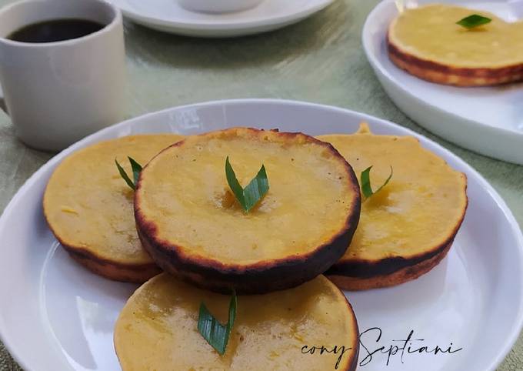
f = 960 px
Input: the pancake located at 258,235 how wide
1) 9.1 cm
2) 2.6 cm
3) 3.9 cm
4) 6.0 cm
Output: 1)
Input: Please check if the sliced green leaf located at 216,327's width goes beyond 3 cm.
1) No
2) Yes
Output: 1)
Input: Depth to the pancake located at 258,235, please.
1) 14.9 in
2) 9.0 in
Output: 1)
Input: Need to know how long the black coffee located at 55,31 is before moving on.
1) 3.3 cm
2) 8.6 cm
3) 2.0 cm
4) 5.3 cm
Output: 4)
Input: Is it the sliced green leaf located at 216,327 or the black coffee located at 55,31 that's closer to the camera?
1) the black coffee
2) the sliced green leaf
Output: 2)
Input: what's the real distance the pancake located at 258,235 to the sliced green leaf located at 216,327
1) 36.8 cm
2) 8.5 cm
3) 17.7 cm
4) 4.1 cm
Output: 4)
